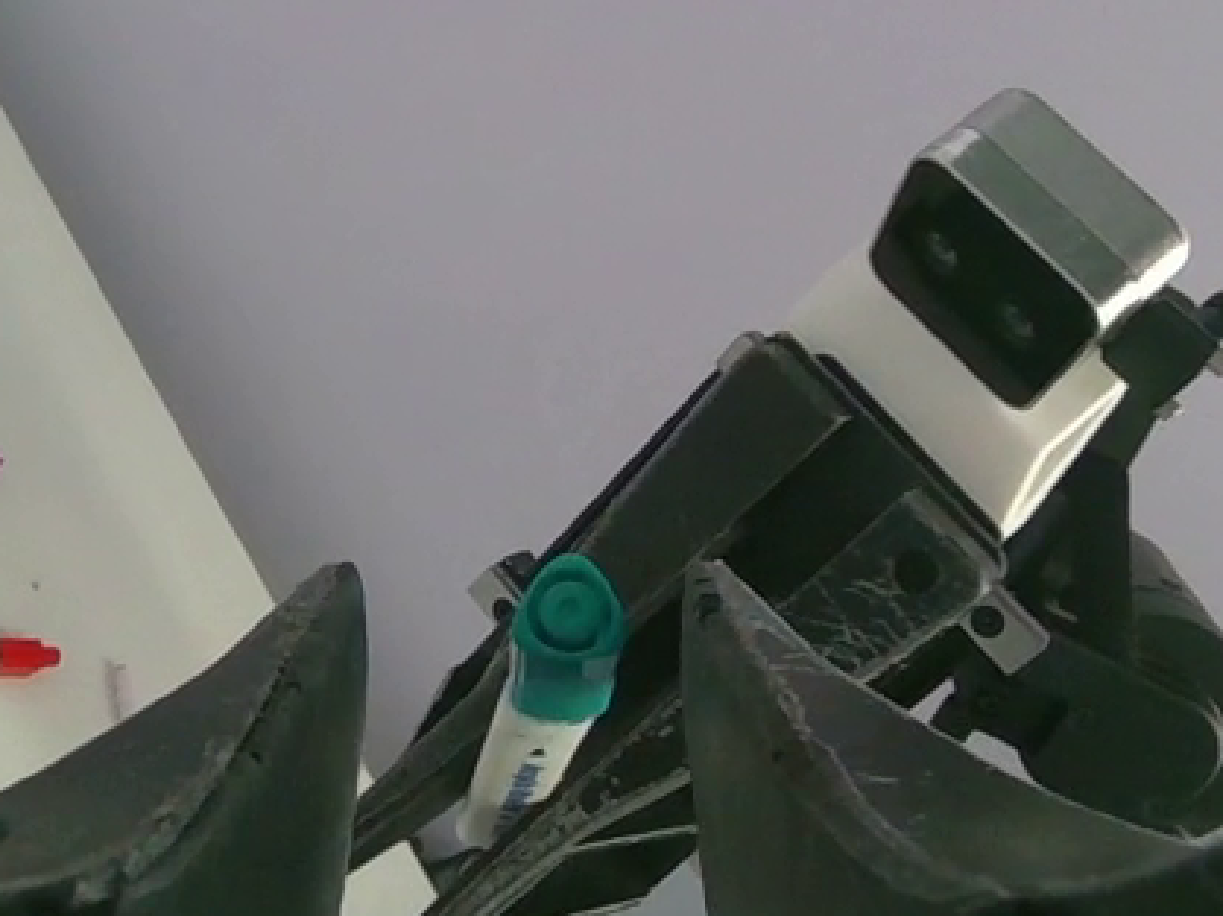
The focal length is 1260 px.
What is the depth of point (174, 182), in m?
0.743
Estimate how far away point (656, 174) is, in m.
0.676
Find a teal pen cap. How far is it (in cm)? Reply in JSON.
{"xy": [569, 621], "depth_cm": 14.2}
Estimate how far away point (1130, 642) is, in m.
0.287
